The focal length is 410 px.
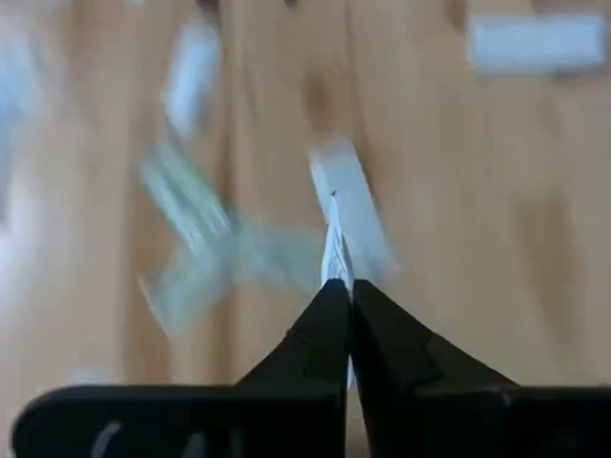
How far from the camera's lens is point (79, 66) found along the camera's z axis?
13.81 inches

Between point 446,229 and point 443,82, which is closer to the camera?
point 446,229

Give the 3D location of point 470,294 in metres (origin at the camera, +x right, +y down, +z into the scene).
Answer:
(0.100, 0.040, 0.248)

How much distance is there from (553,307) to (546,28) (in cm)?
18.9

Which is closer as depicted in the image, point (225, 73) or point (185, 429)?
point (185, 429)

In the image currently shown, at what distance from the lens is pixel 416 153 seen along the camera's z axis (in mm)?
275

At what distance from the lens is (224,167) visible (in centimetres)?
30.1

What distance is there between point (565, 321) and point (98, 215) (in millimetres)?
323

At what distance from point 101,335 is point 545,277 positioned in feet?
0.963

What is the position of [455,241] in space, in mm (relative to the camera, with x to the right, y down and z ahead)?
(94, 8, 257)

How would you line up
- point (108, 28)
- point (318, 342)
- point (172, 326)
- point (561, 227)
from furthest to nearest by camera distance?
point (108, 28), point (172, 326), point (561, 227), point (318, 342)

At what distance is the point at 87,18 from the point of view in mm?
362

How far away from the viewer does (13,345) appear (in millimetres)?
301

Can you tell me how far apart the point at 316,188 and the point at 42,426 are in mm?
254

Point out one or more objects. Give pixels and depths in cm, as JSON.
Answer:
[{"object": "thin white packet", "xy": [335, 242], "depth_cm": 27.2}]

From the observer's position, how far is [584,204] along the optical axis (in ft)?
0.808

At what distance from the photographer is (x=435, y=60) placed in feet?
0.947

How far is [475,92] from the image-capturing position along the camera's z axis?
0.277 metres
